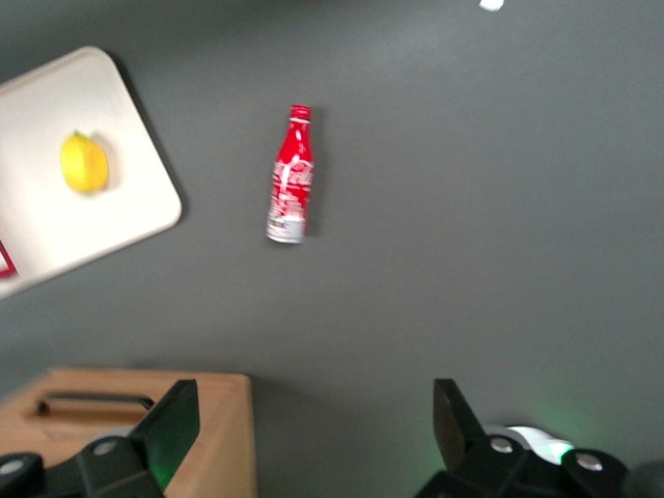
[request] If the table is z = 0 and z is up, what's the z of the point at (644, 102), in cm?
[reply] 0
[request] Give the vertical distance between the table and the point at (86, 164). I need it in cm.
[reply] 3
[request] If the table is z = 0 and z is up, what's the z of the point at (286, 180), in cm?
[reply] 3
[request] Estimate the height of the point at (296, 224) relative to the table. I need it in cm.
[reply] 2
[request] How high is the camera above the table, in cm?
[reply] 55
